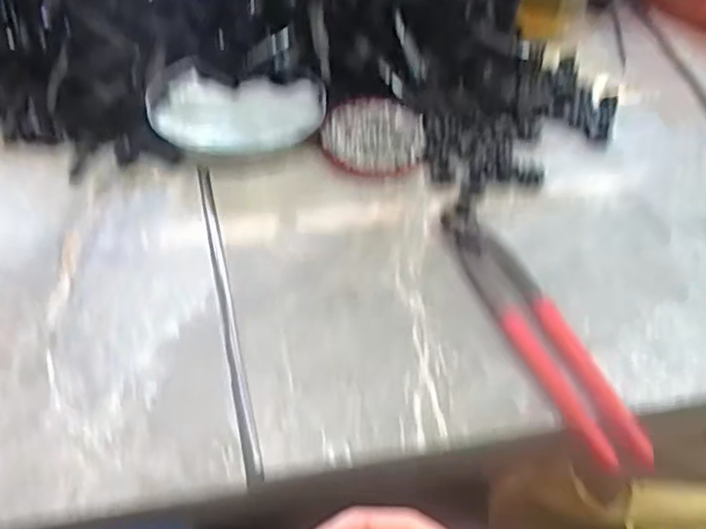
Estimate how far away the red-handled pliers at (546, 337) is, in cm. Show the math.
Edges: (451, 205), (641, 471)
Physical size across the line of sight ≈ 20.5 cm
Size in pixels = sqrt((641 - 451)^2 + (471 - 205)^2) = 327 px
Focal length ≈ 690 px
Depth = focal length * physical size / size in pixels = 690 * 20.5 / 327 = 43.3 cm
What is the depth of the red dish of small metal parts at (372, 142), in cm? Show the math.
Edges: (319, 137), (425, 137)
Physical size across the line of sight ≈ 8.3 cm
Size in pixels = 425 - 319 = 106 px
Depth = focal length * physical size / size in pixels = 690 * 8.3 / 106 = 54.0 cm
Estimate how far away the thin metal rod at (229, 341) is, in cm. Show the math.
Edges: (201, 166), (256, 482)
Physical size across the line of sight ≈ 21.0 cm
Size in pixels = sqrt((256 - 201)^2 + (482 - 166)^2) = 321 px
Depth = focal length * physical size / size in pixels = 690 * 21.0 / 321 = 45.1 cm
